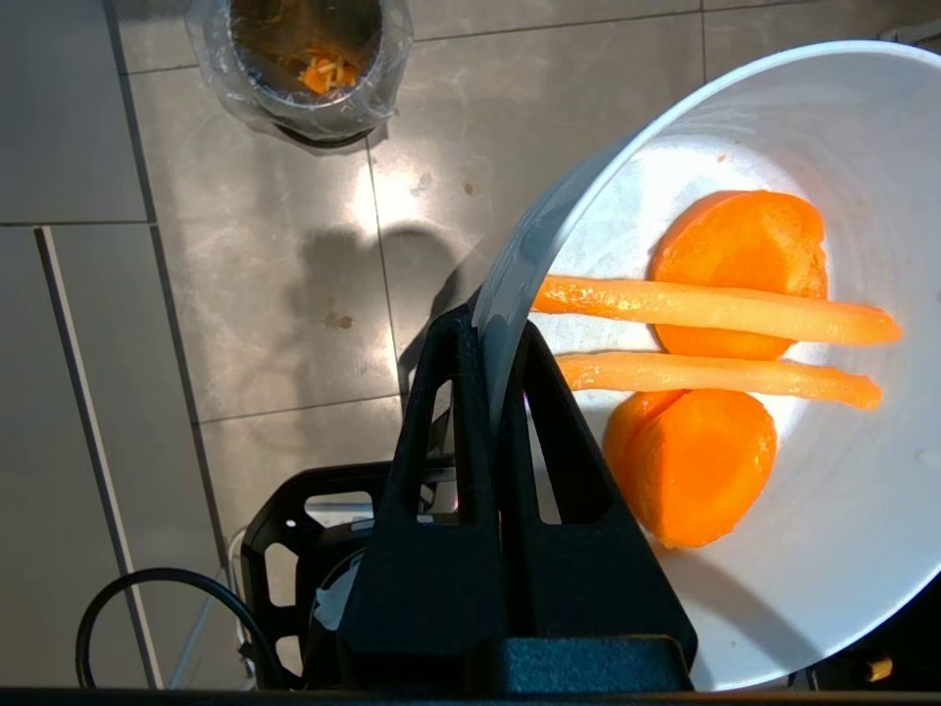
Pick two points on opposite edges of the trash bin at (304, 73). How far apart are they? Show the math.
Physical size ≈ 26.0 cm
Opposite edges: (202, 73), (402, 73)
Apparent size = 402 − 202 = 200 px
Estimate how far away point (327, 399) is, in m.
1.17
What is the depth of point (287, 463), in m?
1.19
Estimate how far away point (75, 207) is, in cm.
74.8
